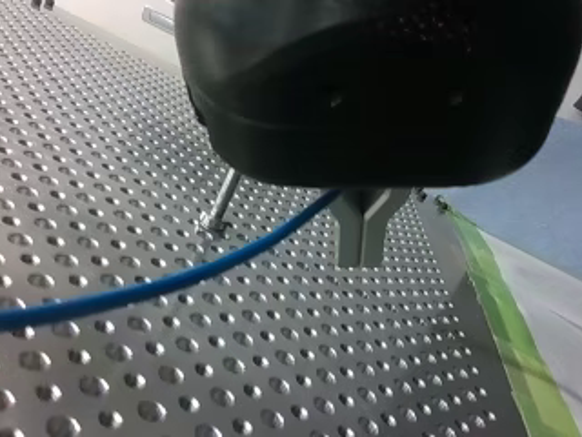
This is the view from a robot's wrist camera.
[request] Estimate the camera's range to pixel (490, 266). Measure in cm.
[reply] 53 centimeters
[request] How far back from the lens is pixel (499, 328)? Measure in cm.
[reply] 39 centimeters
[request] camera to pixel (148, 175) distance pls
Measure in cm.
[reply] 35 centimeters
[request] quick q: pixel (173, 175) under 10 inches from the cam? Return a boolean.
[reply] false
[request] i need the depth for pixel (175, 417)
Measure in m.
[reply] 0.18 meters
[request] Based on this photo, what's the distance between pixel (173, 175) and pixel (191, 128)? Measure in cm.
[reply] 13 centimeters
